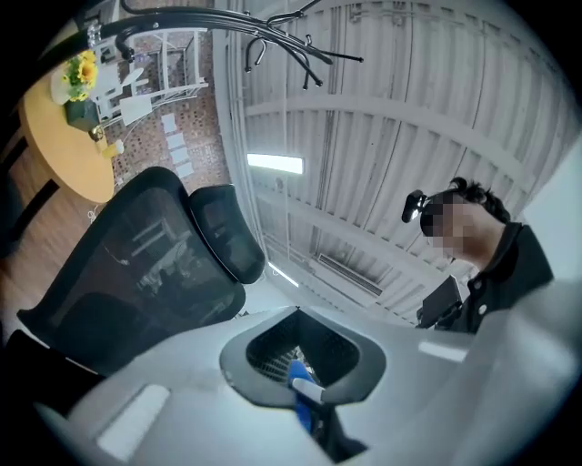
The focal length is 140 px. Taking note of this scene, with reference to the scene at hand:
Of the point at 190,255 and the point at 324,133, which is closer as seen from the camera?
the point at 190,255

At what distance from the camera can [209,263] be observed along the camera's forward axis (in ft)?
1.20

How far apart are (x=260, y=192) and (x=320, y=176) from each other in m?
1.29

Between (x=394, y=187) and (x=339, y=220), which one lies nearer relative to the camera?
(x=394, y=187)

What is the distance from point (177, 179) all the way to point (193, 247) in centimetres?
17.4

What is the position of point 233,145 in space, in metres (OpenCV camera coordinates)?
(-1.076, -1.589, 2.071)

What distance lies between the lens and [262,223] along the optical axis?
333.2 centimetres

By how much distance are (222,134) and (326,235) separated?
2502 mm

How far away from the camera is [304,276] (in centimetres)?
323.9

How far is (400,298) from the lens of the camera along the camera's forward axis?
192.1 cm

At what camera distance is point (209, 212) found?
32.9 cm

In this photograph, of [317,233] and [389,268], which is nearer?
[389,268]

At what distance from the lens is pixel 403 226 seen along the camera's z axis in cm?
144.6

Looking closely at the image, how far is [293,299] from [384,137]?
398.9 centimetres

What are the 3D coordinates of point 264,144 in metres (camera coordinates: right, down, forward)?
(-0.501, -1.524, 2.044)

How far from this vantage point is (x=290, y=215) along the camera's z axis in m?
2.58

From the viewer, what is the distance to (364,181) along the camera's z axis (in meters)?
1.51

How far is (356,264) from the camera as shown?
7.457ft

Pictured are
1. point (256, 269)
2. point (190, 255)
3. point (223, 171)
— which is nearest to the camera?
point (190, 255)

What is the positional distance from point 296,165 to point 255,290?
3.56 m

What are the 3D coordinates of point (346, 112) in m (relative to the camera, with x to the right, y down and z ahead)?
(0.586, -1.383, 1.194)

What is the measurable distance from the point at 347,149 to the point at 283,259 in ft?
8.99

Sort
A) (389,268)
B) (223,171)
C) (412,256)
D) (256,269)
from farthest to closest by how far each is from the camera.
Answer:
(223,171) > (389,268) > (412,256) > (256,269)
